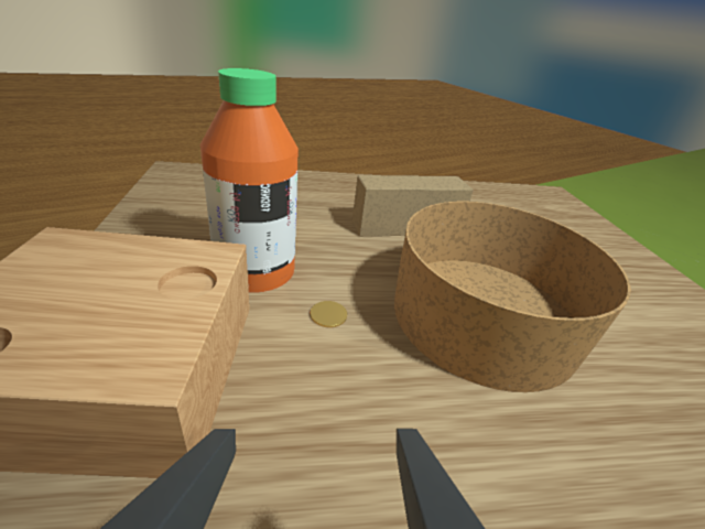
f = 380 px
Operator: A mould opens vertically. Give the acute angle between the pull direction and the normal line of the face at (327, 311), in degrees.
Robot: 0
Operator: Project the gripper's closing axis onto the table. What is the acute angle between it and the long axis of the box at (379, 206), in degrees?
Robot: 14
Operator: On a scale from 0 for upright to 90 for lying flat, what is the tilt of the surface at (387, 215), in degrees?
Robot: 0
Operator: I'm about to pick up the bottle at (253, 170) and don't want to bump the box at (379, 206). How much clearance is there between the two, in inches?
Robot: 2.8
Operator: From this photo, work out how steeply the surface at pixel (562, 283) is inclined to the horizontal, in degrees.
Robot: 87
